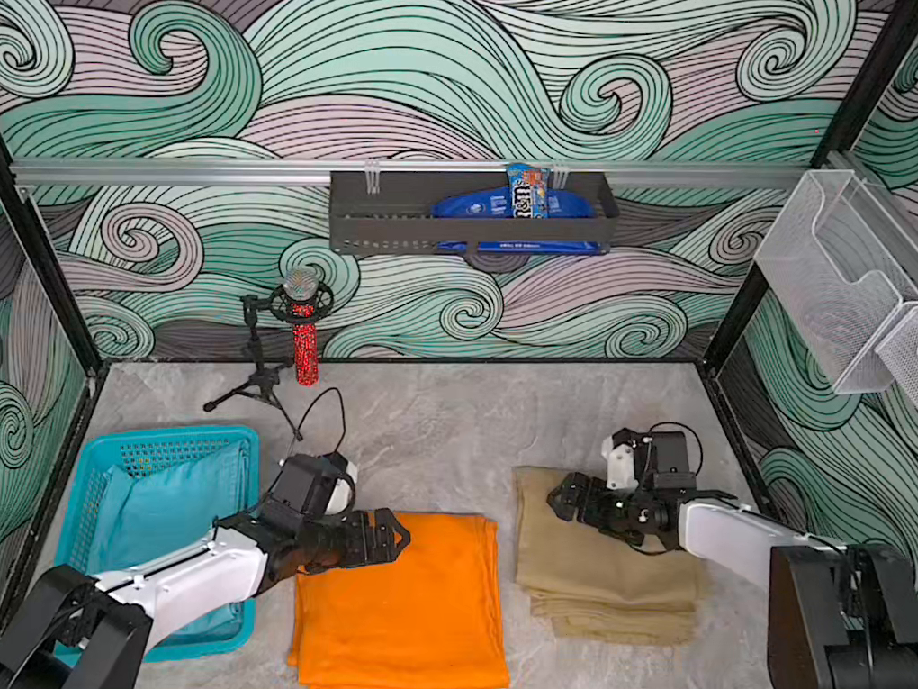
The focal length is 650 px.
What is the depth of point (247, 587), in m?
0.629
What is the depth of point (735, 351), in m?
1.217
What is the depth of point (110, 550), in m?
0.930
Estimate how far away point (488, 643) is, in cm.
85.1
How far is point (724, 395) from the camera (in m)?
1.251
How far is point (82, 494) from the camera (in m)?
0.932
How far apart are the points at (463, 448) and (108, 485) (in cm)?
56.7
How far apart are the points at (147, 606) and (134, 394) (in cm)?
77.2
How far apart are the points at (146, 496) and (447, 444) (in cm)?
49.2
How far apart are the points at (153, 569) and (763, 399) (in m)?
1.050
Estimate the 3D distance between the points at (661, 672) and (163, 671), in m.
0.661
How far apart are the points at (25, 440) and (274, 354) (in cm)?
45.0
